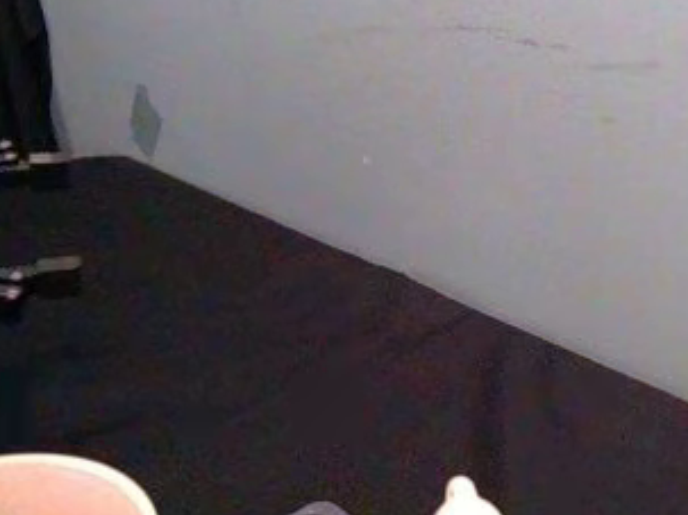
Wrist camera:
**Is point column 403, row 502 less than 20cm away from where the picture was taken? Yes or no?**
No.

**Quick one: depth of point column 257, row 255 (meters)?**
Roughly 0.68m.

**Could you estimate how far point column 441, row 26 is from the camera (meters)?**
Roughly 0.53m.

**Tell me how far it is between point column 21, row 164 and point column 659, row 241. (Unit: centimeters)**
Roughly 33cm.

